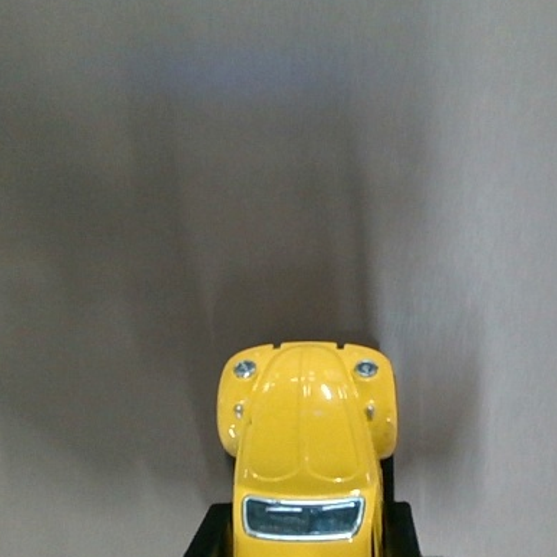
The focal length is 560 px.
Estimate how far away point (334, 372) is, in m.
0.137
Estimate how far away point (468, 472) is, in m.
0.166
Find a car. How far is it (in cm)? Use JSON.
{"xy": [304, 518], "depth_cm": 12.4}
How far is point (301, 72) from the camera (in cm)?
14.0
